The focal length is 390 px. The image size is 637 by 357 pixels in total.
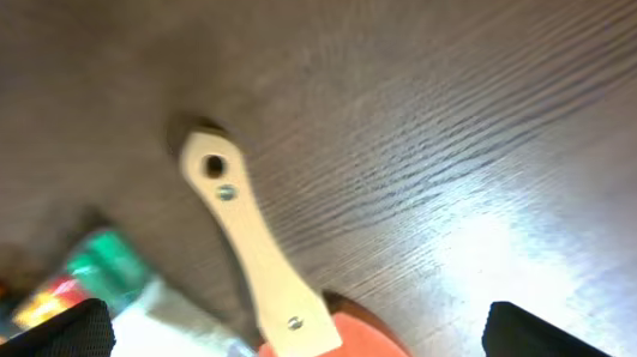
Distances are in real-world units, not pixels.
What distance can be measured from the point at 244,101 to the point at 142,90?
0.04 metres

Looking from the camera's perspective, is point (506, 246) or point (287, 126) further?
point (506, 246)

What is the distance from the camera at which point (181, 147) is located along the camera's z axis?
0.17m

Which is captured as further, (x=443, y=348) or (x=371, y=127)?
(x=443, y=348)

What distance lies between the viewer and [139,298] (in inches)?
7.61

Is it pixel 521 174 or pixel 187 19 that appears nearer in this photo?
pixel 187 19

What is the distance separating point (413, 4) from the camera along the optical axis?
173 millimetres

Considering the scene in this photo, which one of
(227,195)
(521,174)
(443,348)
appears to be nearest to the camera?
(227,195)

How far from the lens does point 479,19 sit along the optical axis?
0.587 ft

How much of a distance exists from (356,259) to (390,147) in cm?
6.1

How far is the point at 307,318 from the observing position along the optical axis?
21.0cm

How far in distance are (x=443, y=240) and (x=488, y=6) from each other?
0.376 ft

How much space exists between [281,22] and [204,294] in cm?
13.8

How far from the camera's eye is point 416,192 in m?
0.20

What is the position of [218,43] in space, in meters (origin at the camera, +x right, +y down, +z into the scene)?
(-0.043, -0.058, 0.165)

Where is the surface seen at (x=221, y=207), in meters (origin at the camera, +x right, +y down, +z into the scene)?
(-0.047, 0.014, 0.183)

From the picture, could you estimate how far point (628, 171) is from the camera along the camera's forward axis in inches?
8.41

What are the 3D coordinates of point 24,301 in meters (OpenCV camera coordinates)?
(-0.147, 0.062, 0.184)

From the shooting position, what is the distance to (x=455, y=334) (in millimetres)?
228

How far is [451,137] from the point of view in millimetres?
193

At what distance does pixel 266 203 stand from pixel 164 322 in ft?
0.28

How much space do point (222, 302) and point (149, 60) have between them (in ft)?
0.41

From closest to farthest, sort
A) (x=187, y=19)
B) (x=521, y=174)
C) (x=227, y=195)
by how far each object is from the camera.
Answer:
(x=187, y=19) < (x=227, y=195) < (x=521, y=174)
